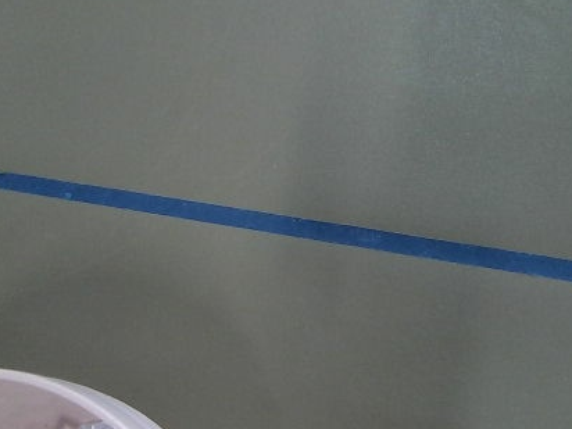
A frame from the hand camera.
From the viewpoint of this photo, the surface at column 90, row 276 is 0.35 m away.
From the viewpoint of this photo, the surface at column 38, row 193 is 0.37 m away.
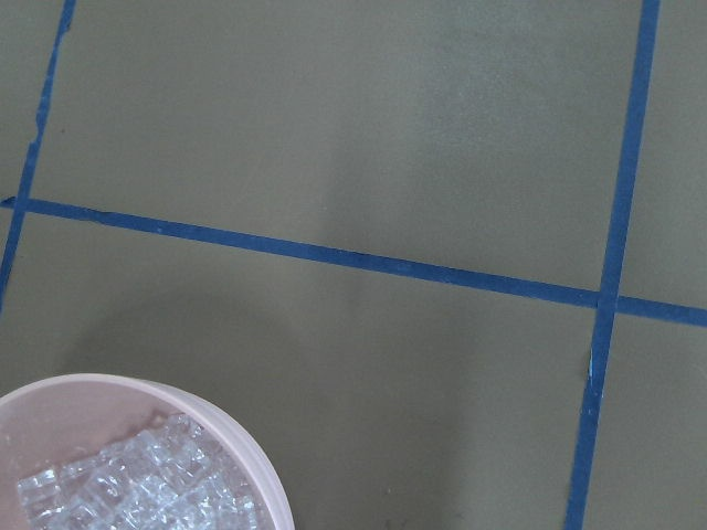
From the viewpoint of this photo, the surface at column 340, row 380 is 0.32 m away.
From the viewpoint of this photo, the surface at column 280, row 392 is 0.33 m away.
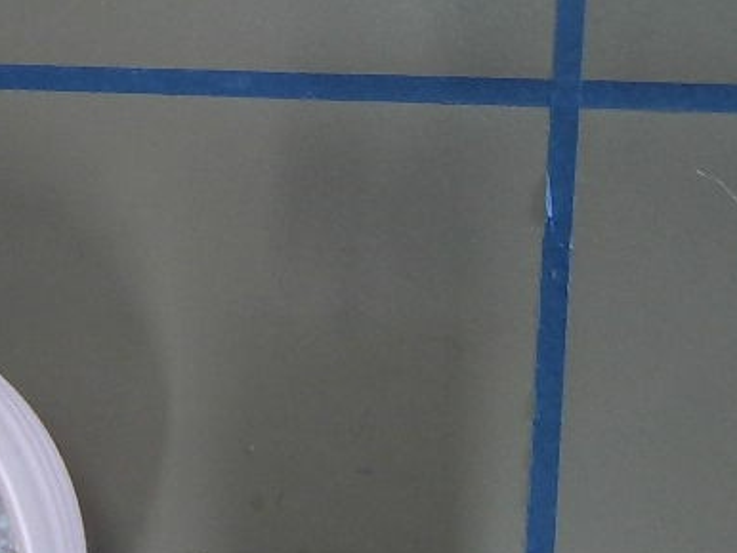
From the viewpoint of this photo, the surface at column 401, row 321 is 0.32 m away.
From the viewpoint of this photo, the surface at column 90, row 489 is 0.34 m away.
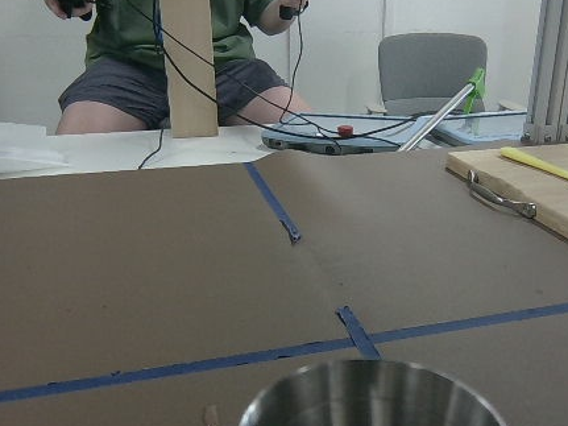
From the viewpoint of this photo, the surface at column 306, row 421 is 0.17 m away.
From the viewpoint of this photo, the surface at column 546, row 149 is 0.68 m away.
